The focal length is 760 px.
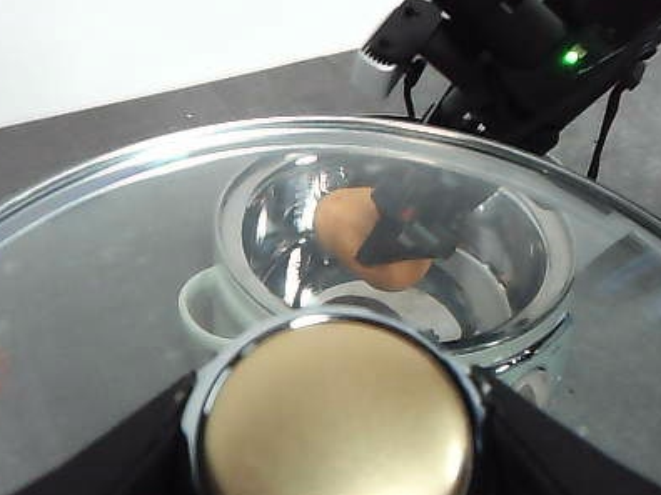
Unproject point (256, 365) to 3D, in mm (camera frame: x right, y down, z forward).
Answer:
(-10, 17, 107)

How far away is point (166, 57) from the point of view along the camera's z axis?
33.40 inches

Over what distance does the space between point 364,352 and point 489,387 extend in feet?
0.08

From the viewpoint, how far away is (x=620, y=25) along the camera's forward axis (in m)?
0.35

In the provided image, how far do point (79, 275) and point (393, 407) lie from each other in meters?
0.11

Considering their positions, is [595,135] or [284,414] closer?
[284,414]

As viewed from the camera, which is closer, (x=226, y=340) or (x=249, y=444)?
(x=249, y=444)

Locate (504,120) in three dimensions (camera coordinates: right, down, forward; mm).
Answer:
(91, -66, 394)

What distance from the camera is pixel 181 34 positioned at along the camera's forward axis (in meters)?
0.84

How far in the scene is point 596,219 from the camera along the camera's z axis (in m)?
0.19

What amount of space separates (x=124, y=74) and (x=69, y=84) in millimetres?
61

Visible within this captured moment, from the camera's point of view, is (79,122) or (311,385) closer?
(311,385)

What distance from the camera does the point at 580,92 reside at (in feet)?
1.22

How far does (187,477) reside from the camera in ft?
0.36

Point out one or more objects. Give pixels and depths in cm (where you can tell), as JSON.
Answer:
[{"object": "potato", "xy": [343, 219]}, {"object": "lid", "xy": [89, 289], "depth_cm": 18.7}]

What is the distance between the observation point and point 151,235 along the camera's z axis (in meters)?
0.20

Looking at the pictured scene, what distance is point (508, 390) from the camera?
117 millimetres

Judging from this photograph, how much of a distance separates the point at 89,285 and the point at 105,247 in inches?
0.45
